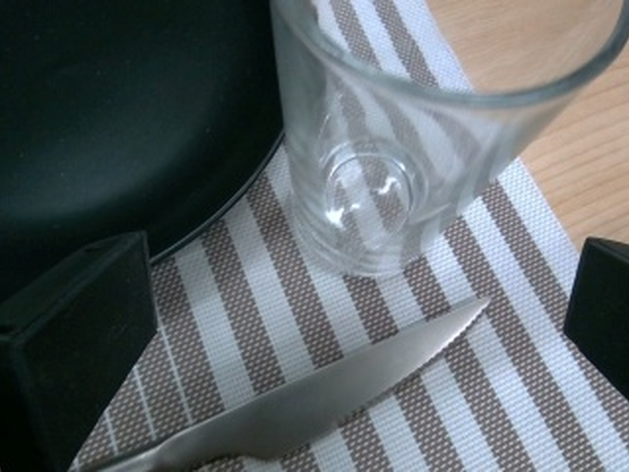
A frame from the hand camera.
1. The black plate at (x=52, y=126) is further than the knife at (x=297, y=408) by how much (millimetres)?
Depth difference is 30 mm.
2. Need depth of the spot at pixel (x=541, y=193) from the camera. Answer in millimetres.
I'd say 181 mm.
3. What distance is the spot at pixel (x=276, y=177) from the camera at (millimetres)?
178 mm or so.
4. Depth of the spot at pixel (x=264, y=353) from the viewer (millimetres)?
Estimated at 154 mm.
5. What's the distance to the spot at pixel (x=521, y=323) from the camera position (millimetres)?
I'd estimate 161 mm.
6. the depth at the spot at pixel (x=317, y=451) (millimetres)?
144 mm.
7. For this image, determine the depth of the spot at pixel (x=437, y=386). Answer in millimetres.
That's 152 mm.
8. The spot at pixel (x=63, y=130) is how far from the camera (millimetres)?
The spot at pixel (x=63, y=130) sits about 173 mm away.
